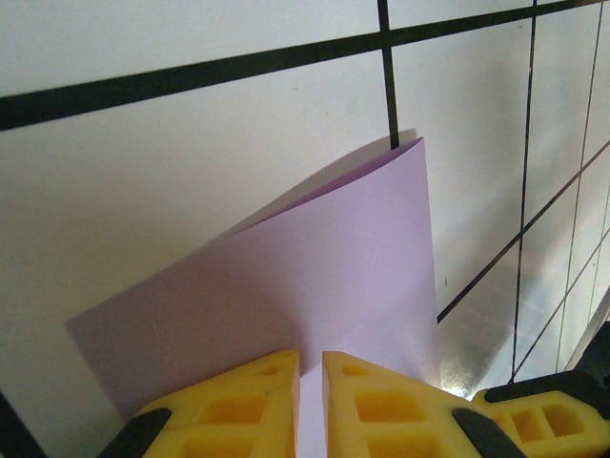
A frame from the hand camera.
Q1. Tell me the distance from the camera to the surface at (x=414, y=252).
A1. Maybe 12.3 cm.

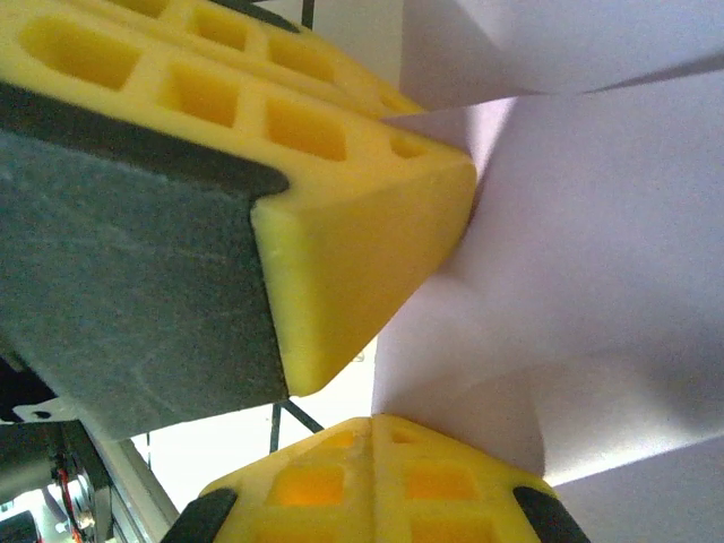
Q2. Tell me the distance from the camera to the surface at (x=481, y=162).
A2. Maybe 7.0 cm.

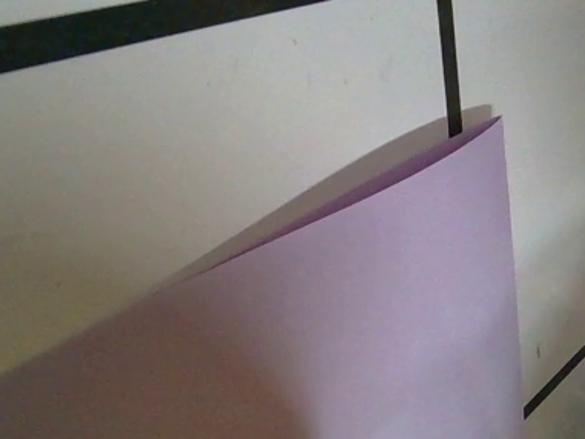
Q3. Tell me the distance from the camera to the surface at (x=59, y=204).
A3. Maybe 6.4 cm.

